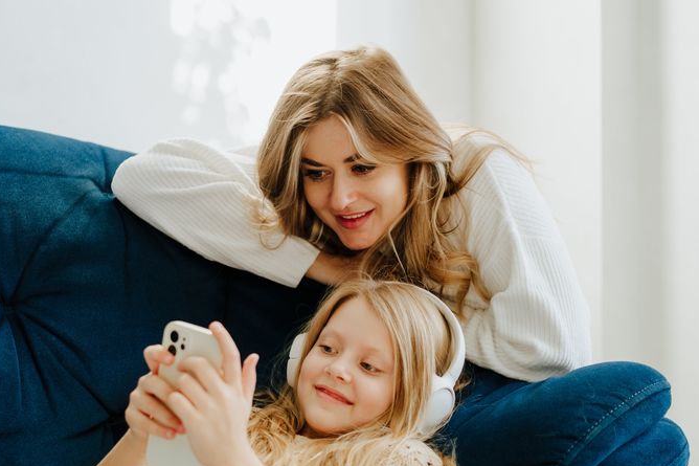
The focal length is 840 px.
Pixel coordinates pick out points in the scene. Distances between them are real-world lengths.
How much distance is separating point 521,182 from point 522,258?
0.55 feet

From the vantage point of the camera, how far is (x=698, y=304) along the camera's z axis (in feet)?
6.19

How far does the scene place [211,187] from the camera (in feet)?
4.70

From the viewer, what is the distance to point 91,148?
4.86 feet

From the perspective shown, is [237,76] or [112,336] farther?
[237,76]

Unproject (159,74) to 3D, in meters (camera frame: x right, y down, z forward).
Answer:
(-0.42, -0.35, 1.82)

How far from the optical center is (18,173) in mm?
1338

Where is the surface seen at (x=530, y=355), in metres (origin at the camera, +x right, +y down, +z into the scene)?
(0.29, 0.19, 1.33)

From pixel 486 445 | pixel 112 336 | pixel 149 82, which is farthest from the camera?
pixel 149 82

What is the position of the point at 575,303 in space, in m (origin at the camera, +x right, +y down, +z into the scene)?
(0.38, 0.12, 1.42)

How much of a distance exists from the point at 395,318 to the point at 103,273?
0.48m

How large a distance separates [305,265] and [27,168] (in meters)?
0.48

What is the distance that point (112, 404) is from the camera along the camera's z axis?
128 cm

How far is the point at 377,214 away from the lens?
1.43 m

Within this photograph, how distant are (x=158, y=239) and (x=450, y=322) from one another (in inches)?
20.2

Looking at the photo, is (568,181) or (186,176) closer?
(186,176)

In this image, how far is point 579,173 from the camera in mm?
2072

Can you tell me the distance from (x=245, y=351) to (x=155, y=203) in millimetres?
292

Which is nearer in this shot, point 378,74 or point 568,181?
point 378,74

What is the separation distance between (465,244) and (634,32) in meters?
0.89

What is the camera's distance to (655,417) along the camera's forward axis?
1074 millimetres

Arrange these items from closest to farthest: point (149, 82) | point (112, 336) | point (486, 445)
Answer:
point (486, 445) < point (112, 336) < point (149, 82)

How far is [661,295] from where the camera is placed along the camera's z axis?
2.00m
